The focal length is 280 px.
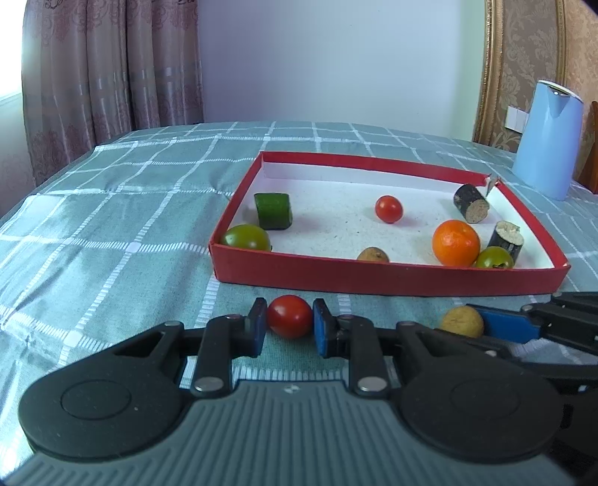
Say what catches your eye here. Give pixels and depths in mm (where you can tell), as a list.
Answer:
- red tray (374, 275): 166 mm
- light blue kettle (548, 138)
- green checked tablecloth (112, 232): 237 mm
- brown fruit (373, 255)
- small red tomato (290, 316): 139 mm
- orange (456, 243): 190 mm

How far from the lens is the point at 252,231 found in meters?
0.185

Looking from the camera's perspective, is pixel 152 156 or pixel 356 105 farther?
pixel 356 105

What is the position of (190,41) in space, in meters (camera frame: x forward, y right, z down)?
(0.986, -0.461, -0.898)

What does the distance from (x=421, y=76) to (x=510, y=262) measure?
3.319ft

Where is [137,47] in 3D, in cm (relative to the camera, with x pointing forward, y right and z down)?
(69.7, -53.9, -66.4)

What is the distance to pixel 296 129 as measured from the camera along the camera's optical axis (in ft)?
1.777

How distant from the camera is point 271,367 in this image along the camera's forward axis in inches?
5.51

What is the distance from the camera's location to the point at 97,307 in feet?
0.532

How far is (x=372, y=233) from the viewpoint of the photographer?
0.795ft

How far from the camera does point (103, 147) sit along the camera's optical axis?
0.472 meters

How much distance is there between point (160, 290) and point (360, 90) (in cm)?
108.3

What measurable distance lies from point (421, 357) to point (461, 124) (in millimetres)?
1178

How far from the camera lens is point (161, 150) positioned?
1.426ft

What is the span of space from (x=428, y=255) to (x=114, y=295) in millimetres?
254

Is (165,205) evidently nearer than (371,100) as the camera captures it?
Yes

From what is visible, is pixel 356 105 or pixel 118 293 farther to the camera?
pixel 356 105

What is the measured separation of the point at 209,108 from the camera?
1.193 metres
